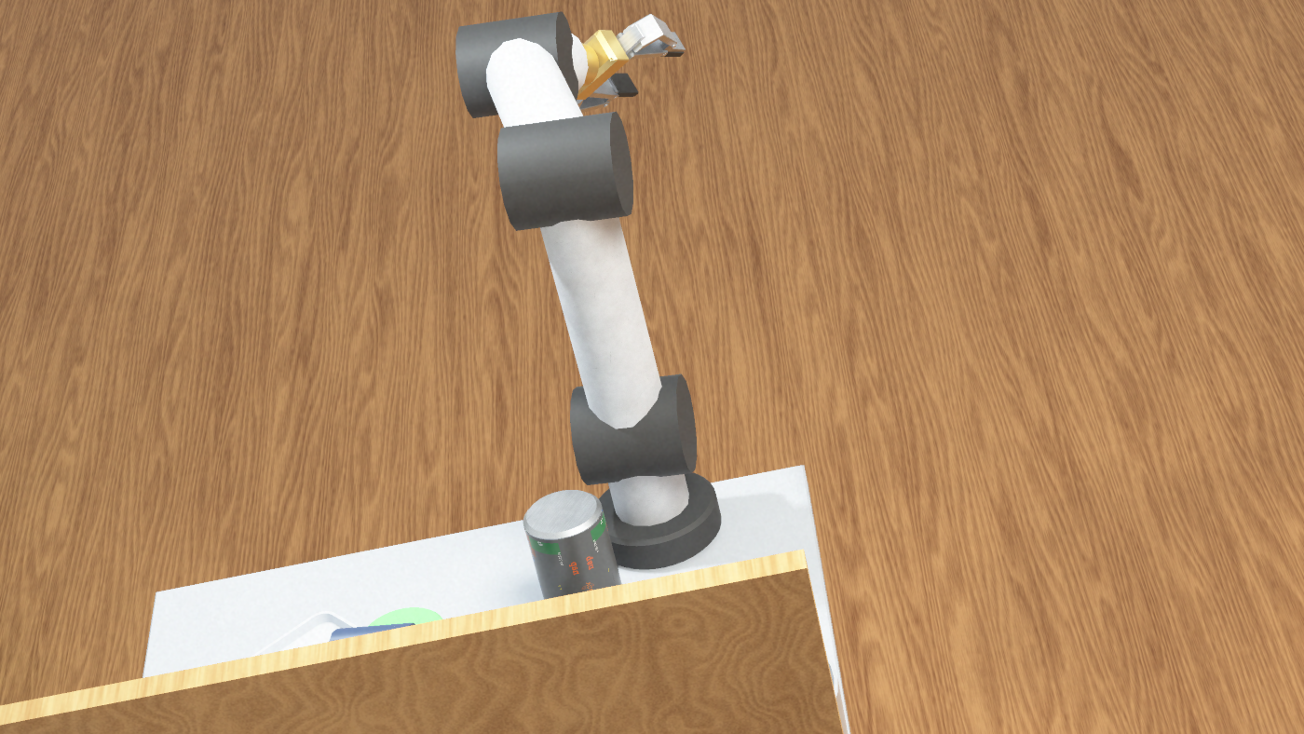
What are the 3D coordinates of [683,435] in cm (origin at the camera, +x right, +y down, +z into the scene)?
(2.9, 6.3, 273.3)

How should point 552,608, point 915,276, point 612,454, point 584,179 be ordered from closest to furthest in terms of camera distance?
point 552,608 → point 584,179 → point 612,454 → point 915,276

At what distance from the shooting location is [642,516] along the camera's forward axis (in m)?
2.780

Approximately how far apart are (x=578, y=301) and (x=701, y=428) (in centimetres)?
185.0

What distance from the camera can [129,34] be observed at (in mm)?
6175

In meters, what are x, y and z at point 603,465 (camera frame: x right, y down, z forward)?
(-0.045, 0.091, 2.738)

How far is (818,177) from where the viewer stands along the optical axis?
506.7 cm

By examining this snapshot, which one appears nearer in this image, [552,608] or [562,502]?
[552,608]

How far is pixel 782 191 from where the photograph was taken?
5.051 meters

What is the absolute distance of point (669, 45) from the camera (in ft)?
10.002

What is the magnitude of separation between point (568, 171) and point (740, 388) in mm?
2020

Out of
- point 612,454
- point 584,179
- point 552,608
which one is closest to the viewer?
point 552,608

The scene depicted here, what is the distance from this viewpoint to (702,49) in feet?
18.279

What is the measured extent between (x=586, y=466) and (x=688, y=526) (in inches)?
4.58

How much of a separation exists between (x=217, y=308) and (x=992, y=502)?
1574 mm

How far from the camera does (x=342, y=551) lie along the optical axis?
14.435 ft

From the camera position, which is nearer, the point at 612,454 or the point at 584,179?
the point at 584,179

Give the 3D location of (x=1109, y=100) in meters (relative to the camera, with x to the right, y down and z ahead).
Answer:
(0.790, -0.461, 5.089)

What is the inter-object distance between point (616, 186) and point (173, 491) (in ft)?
7.320

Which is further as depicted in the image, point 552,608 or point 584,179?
point 584,179

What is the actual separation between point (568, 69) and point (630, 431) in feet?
1.327

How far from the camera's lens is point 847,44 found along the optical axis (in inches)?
215.33

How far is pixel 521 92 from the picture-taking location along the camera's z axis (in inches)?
107.43
